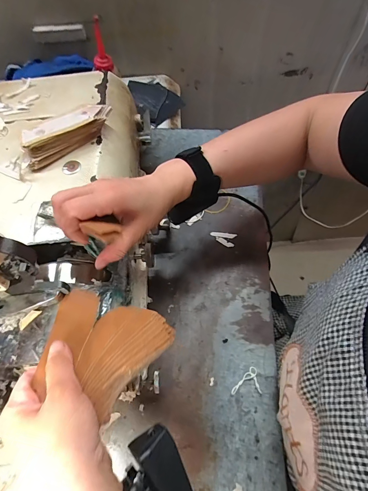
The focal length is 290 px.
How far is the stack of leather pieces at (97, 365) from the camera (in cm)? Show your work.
Edges: (146, 309), (101, 425)
Real size ≈ 11.1 cm
Size in the image = √((146 − 101)² + (425 − 309)²) = 124 px
Distance from the camera = focal length × real size / size in the image = 290 × 11.1 / 124 = 26.0 cm
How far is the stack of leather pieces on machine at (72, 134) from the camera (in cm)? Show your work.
Edges: (22, 149), (111, 108)
Real size ≈ 13.1 cm
Size in the image = √((111 − 22)² + (149 − 108)²) = 98 px
Distance from the camera = focal length × real size / size in the image = 290 × 13.1 / 98 = 38.8 cm
